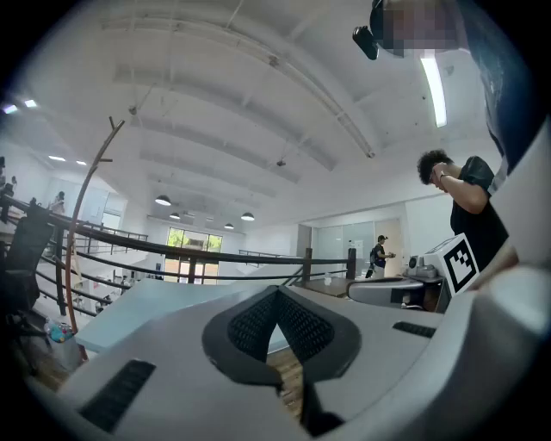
[request] Point (x=203, y=196) is how far from point (x=219, y=179)? Measure in m.
[reply] 1.94
[request] Point (x=317, y=257) is how far from point (x=354, y=201)? Measure in m.
[reply] 3.36
[request] Point (x=221, y=214) is how far from point (x=316, y=184)? Measure in m.
[reply] 5.24
[request] Point (x=203, y=196) and point (x=353, y=120): which of them is farther from the lens?
[reply] point (x=203, y=196)
[request] What's the front-to-back distance from point (x=219, y=179) to point (x=317, y=257), relative to the camera? Measure in m.
[reply] 1.00
